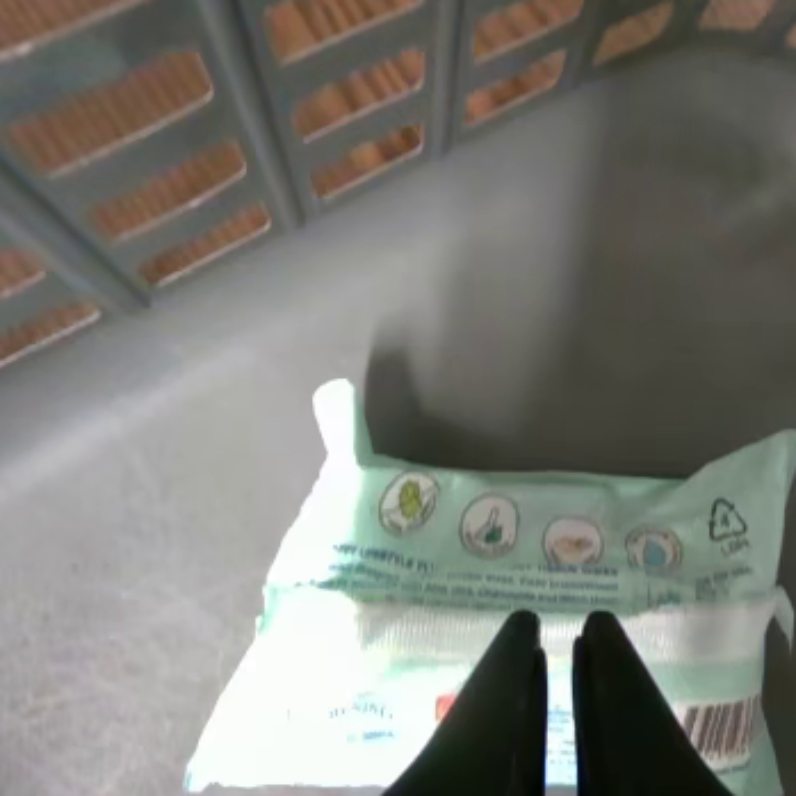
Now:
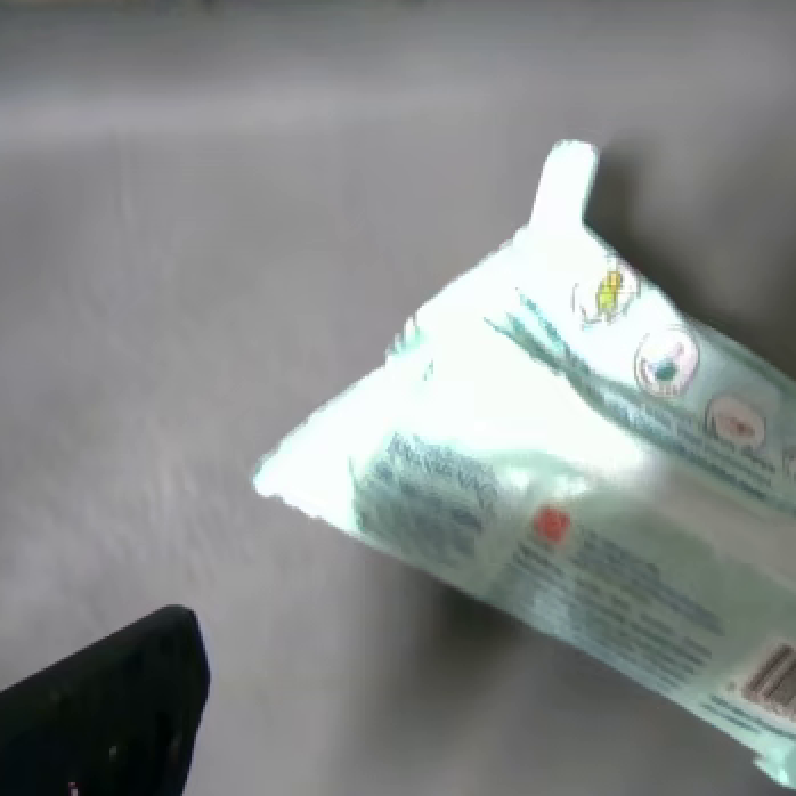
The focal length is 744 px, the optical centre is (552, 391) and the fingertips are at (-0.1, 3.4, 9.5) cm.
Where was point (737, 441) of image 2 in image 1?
[578, 558]
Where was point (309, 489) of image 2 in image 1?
[237, 770]
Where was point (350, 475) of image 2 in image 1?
[265, 748]
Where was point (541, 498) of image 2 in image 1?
[433, 691]
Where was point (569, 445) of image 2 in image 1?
[433, 644]
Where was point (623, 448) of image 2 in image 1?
[480, 624]
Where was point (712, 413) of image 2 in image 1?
[549, 545]
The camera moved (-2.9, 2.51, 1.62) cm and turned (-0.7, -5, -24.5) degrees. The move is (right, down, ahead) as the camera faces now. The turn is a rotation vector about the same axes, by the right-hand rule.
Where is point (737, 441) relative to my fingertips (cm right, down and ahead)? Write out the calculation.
Match in image 1: (578, 558)
Lens distortion: small
Without the rotation = (578, 558) rotated by (0.7, 5, 24.5) degrees = (571, 559)
Disparity in x = 571 - 737 = -166 px
Pixels from centre = 571 - 552 = 19 px
Depth = (focal length × move right - pixels from centre × move ahead) / disparity = (744 × (-2.9) - 19 × 1.62) / (-166) = (-2157.6 - 30.78) / (-166) = -2188.38 / (-166) = 13.2 cm
Right of the camera = (x - centre x) × depth / focal length = (737 - 552) × 13.2 / 744 = 3.3 cm
Down from the camera = (y - centre y) × depth / focal length = (441 - 391) × 13.2 / 744 = 0.9 cm
Offset = (right, down, depth) - fingertips = (3.3, 0.9, 13.2) - (-0.1, 3.4, 9.5) = (3.4, -2.5, 3.7) cm
If I closed now, would that point be between the fingertips? no
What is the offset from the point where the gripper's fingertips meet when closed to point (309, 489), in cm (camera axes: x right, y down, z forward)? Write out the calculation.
Match in image 1: (237, 770)
Lens distortion: small
Without the rotation = (237, 770) rotated by (0.7, 5, 24.5) degrees = (191, 600)
Disparity in x = 191 - 309 = -118 px
Pixels from centre = 191 - 552 = -361 px
Depth = (focal length × move right - pixels from centre × move ahead) / disparity = (744 × (-2.9) - (-361) × 1.62) / (-118) = (-2157.6 - (-584.82)) / (-118) = -1572.78 / (-118) = 13.3 cm
Right of the camera = (x - centre x) × depth / focal length = (309 - 552) × 13.3 / 744 = -4.3 cm
Down from the camera = (y - centre y) × depth / focal length = (489 - 391) × 13.3 / 744 = 1.8 cm
Offset = (right, down, depth) - fingertips = (-4.3, 1.8, 13.3) - (-0.1, 3.4, 9.5) = (-4.2, -1.6, 3.8) cm
If I closed now, would that point be between the fingertips? no
